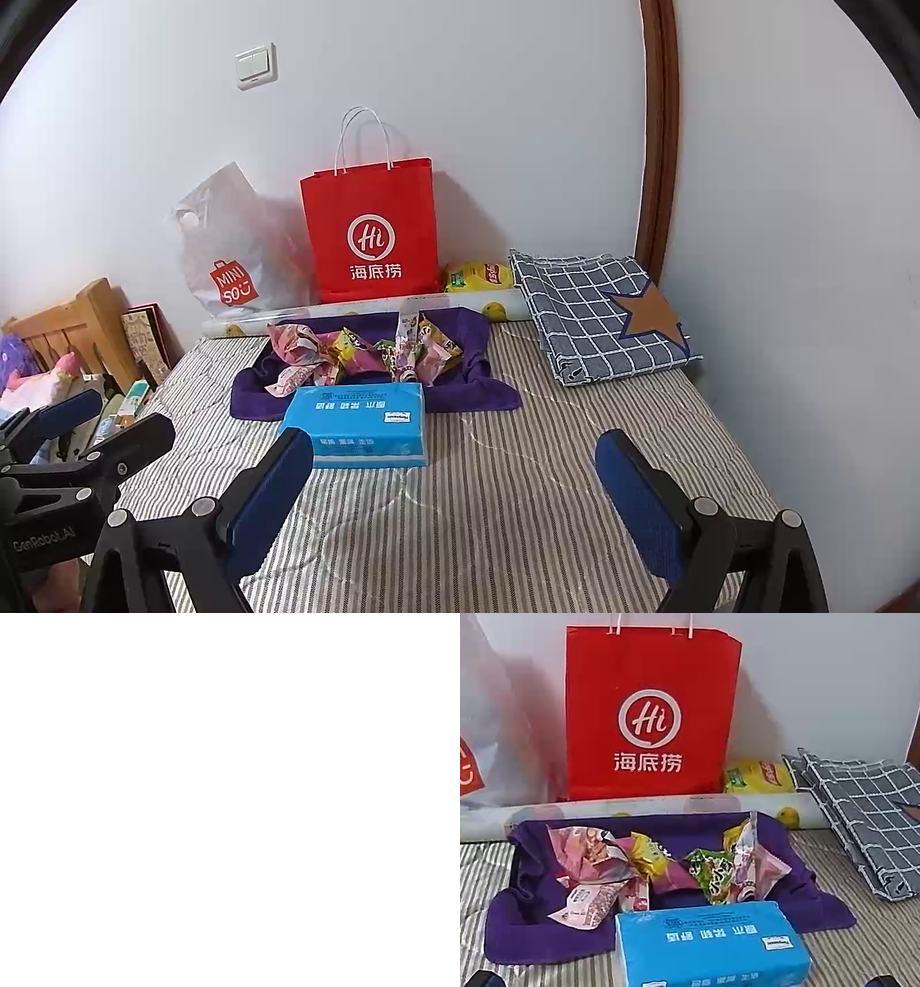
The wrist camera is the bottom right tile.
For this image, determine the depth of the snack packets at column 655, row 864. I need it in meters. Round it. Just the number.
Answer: 0.44
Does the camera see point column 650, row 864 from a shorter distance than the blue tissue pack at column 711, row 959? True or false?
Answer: False
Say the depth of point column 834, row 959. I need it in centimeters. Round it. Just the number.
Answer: 40
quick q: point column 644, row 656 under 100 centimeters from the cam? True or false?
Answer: True
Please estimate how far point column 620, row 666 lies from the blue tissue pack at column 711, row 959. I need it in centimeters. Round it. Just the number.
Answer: 38
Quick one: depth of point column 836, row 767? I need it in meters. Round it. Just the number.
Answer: 0.71
